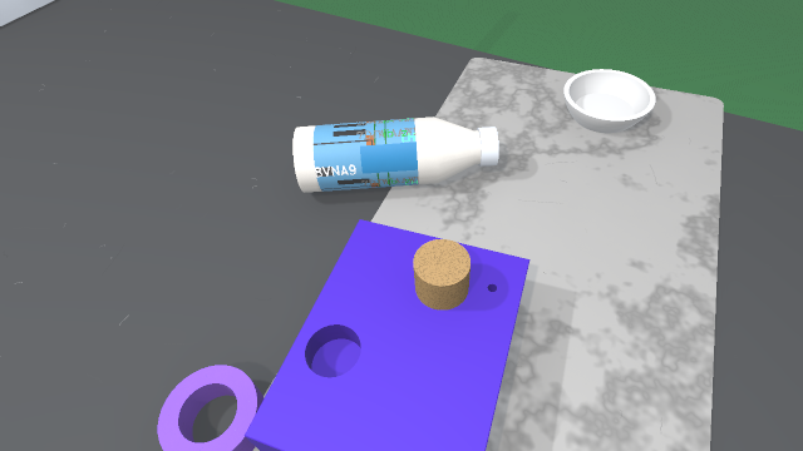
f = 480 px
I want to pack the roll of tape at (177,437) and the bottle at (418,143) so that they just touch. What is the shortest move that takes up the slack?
14 cm

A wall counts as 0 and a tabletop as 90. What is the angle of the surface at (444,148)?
40 deg

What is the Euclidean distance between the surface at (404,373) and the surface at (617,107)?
32 cm

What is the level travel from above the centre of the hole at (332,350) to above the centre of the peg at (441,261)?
7 cm

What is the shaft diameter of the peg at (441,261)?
3 cm

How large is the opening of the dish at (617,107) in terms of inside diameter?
7 cm

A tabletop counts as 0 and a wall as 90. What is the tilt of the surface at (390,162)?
63 deg

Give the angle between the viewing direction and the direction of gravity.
40 deg

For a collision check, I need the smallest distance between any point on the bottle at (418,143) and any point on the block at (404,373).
5 cm

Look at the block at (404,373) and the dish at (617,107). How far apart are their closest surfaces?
17 cm

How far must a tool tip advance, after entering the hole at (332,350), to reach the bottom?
2 cm

